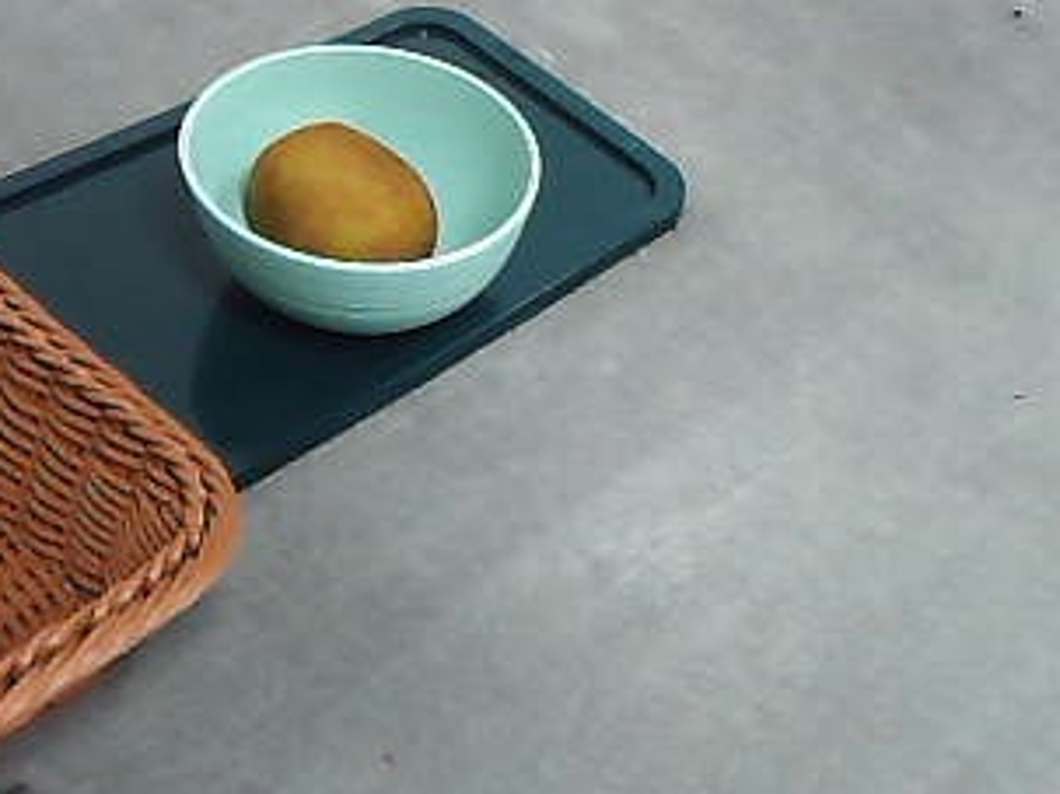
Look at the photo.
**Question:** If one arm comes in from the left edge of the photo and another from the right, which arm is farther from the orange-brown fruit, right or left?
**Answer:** right

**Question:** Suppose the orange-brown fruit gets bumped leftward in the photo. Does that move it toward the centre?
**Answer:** no

